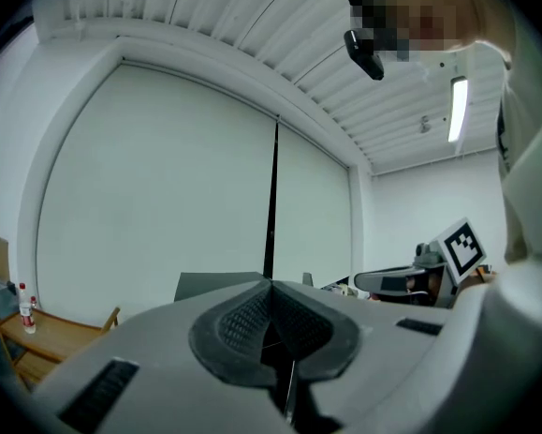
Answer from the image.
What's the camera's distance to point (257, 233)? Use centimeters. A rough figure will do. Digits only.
119
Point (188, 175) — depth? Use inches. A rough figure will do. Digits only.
35
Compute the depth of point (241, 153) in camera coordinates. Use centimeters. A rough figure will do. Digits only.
116
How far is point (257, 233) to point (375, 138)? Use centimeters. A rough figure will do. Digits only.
263
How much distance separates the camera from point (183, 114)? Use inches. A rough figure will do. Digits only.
34
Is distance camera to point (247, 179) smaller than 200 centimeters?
yes
